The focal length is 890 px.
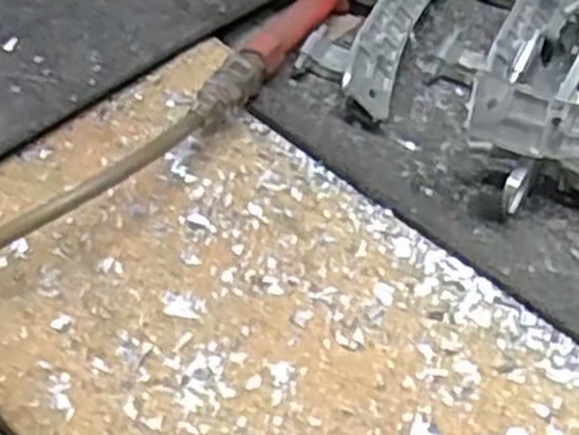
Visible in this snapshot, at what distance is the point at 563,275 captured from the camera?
41.5 centimetres

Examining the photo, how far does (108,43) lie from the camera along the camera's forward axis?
528 millimetres

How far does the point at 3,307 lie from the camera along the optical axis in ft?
1.385

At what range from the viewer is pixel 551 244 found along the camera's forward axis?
16.90 inches

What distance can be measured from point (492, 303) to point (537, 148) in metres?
0.075

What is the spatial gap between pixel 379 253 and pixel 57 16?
0.846 ft

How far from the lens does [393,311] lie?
1.351 ft

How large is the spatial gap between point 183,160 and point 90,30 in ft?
0.385

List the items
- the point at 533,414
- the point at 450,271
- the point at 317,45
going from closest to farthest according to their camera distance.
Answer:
the point at 533,414 < the point at 450,271 < the point at 317,45

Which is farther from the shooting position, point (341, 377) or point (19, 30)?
point (19, 30)

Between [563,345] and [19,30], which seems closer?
[563,345]

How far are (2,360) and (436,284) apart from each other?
203mm

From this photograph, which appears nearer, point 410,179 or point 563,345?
point 563,345

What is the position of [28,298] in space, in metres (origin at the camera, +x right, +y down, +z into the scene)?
(-0.123, 0.038, 0.424)

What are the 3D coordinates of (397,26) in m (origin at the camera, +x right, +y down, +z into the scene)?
(0.061, -0.108, 0.501)

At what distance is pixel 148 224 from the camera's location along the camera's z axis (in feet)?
1.484

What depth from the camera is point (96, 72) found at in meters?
0.514

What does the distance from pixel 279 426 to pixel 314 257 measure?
0.091 metres

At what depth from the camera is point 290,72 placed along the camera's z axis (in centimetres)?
51.0

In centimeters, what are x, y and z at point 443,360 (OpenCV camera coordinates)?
(6.9, 6.4, 39.4)

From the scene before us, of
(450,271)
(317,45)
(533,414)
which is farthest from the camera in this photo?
(317,45)

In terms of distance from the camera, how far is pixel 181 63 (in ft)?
1.714
